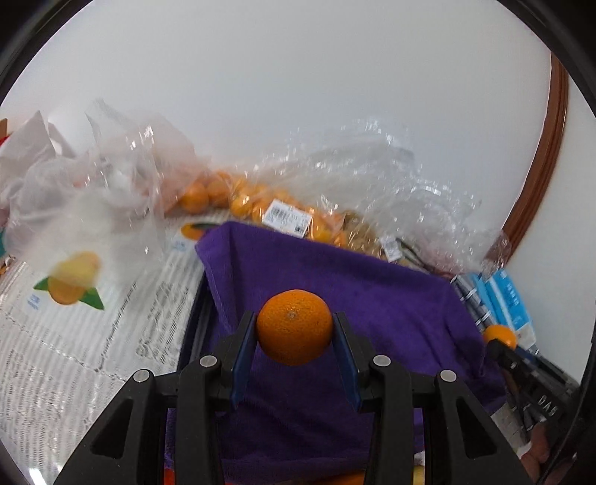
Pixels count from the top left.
The segment joining the purple towel @ column 294, row 425 and the orange @ column 294, row 322 has a length of 78 millimetres.
Side to side, the width of the orange @ column 294, row 322 is about 39 millimetres.
